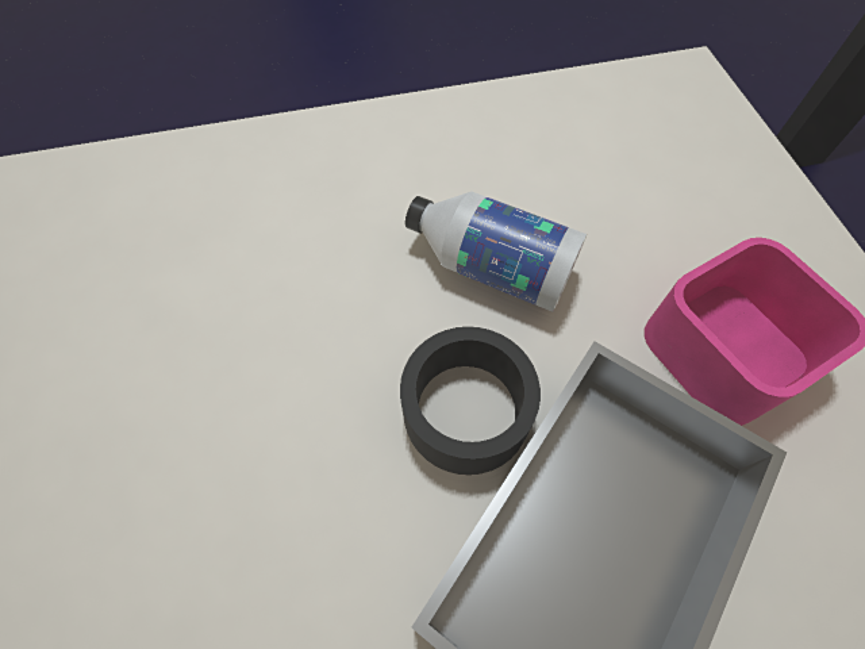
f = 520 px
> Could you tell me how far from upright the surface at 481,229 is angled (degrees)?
66
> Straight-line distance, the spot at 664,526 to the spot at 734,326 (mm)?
184
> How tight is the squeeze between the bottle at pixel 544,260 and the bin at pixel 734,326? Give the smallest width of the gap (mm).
74
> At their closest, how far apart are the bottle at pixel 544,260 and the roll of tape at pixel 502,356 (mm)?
50
